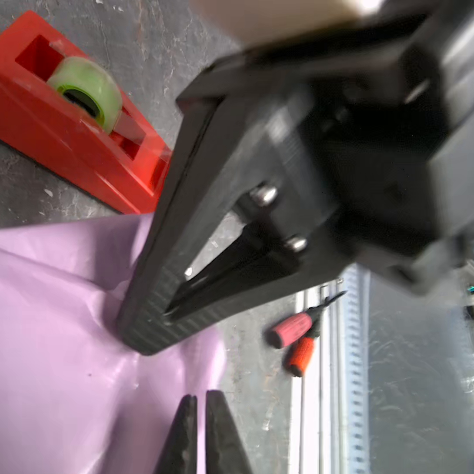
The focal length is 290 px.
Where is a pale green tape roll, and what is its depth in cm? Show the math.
Pixel: (79, 78)
Edges: (78, 105), (106, 72)
Size in the image = √((106 - 78)² + (105 - 72)²) = 43 px
Physical size ≈ 2.7 cm
Depth = focal length · physical size / size in the image = 290 · 2.7 / 43 = 18.2 cm
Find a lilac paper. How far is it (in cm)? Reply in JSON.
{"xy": [68, 405], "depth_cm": 9.0}
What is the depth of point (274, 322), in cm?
32.5
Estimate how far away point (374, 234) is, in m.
0.087
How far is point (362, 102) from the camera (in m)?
0.072
